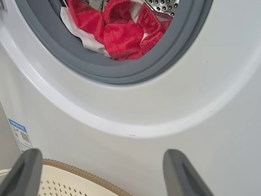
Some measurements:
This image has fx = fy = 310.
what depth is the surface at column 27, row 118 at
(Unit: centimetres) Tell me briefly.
The surface at column 27, row 118 sits about 60.0 cm away.
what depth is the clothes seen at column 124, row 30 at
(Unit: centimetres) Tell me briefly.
The clothes seen at column 124, row 30 sits about 46.9 cm away.
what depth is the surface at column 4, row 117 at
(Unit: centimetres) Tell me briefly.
The surface at column 4, row 117 sits about 86.9 cm away.
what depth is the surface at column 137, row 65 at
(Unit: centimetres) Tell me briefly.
The surface at column 137, row 65 sits about 39.0 cm away.
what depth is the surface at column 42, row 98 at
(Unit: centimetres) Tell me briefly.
The surface at column 42, row 98 sits about 52.6 cm away.
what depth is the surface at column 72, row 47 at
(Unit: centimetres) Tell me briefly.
The surface at column 72, row 47 sits about 46.9 cm away.
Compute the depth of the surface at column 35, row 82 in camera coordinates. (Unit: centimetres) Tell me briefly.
I'd say 51.9 cm.
